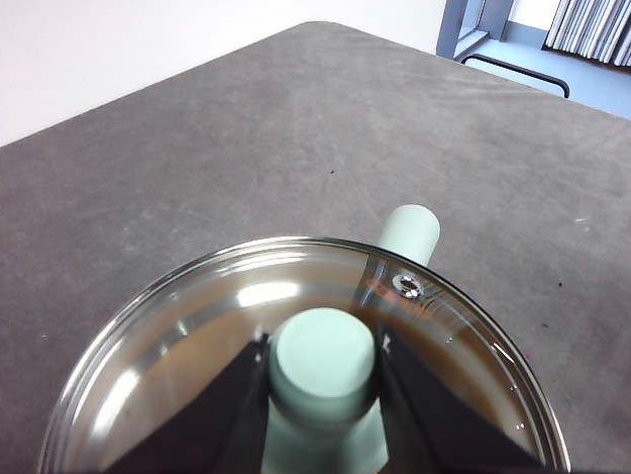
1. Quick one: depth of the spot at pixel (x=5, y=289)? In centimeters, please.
35.7
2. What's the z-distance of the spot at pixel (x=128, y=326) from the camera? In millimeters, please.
166
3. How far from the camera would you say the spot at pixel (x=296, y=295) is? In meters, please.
0.187
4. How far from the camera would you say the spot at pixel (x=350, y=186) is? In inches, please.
18.8
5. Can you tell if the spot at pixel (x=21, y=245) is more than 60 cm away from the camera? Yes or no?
No
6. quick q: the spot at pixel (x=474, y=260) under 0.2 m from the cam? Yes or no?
No
